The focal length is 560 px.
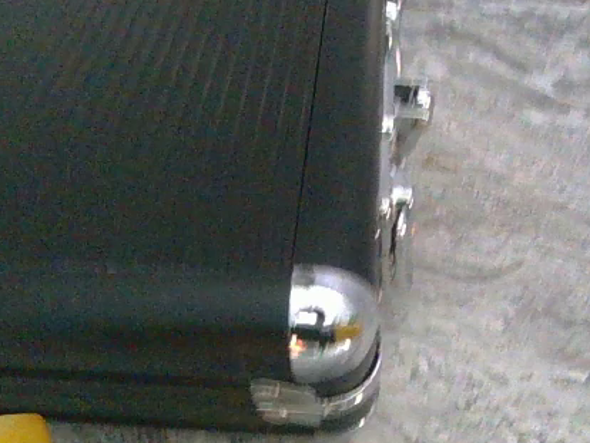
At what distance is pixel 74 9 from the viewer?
0.557 ft

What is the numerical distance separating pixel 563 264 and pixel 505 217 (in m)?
0.03

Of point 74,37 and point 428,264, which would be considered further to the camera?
point 428,264

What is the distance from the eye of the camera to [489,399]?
0.15 metres

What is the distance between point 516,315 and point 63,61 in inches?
5.83

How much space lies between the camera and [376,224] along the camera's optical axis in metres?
0.12

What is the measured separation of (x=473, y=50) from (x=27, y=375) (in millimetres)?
214

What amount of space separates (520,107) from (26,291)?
0.620 feet

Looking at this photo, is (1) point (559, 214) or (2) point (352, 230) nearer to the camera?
(2) point (352, 230)

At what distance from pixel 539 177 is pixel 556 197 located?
10mm

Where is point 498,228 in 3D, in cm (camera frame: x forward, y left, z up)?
(18.5, -6.8, -0.2)

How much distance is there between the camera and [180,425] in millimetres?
142

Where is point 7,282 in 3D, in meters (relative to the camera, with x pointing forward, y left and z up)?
(0.109, 0.055, -0.012)

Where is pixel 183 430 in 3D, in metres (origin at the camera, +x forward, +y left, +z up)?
(0.157, 0.031, -0.059)

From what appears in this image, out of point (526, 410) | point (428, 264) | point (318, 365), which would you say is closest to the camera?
point (318, 365)

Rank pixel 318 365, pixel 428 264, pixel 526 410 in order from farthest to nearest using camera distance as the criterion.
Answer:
pixel 428 264
pixel 526 410
pixel 318 365

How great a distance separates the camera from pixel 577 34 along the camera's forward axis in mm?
242

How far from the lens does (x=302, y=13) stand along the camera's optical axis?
0.15 m

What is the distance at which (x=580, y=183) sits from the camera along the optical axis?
0.633 feet

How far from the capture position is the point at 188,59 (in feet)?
0.48

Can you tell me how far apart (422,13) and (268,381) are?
21.6cm

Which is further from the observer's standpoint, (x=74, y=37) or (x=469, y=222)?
(x=469, y=222)

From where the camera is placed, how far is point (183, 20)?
0.522 ft
